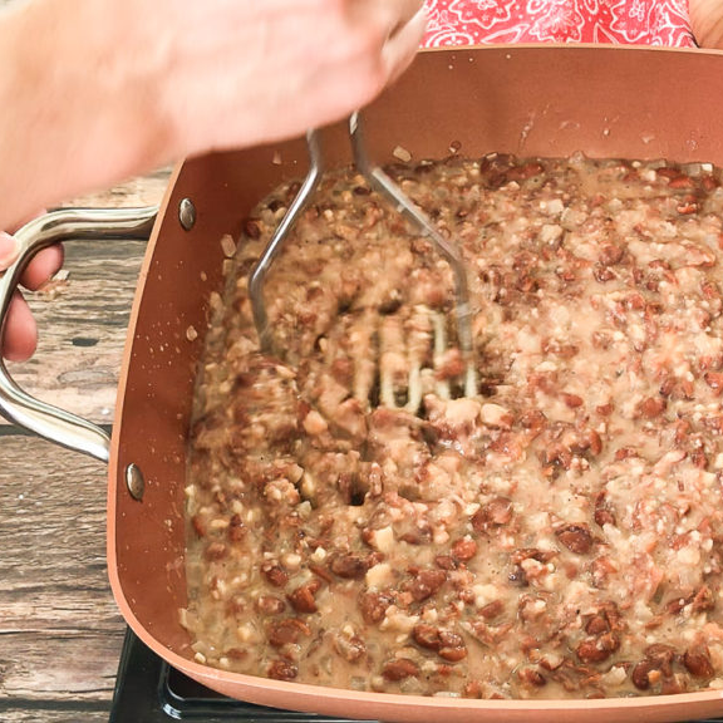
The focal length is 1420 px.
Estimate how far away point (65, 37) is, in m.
0.373
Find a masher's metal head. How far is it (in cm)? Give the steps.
Pixel: (384, 333)
Edges: (308, 133), (446, 398)
Size in the image = sqrt((446 - 308)^2 + (398 - 133)^2) = 299 px
True size ≈ 11.0 cm
Depth = focal length * true size / size in the image = 1420 * 11.0 / 299 = 52.2 cm
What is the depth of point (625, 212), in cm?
55.6
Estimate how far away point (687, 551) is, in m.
0.471
